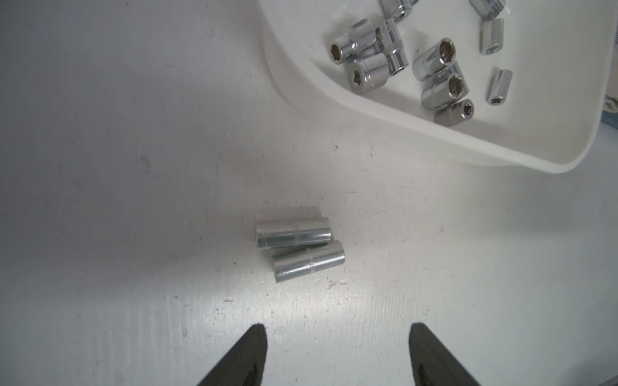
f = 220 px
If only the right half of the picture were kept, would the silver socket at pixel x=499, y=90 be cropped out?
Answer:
No
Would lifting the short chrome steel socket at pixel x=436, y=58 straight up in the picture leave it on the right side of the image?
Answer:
Yes
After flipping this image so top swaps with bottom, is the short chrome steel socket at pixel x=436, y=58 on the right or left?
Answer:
Right
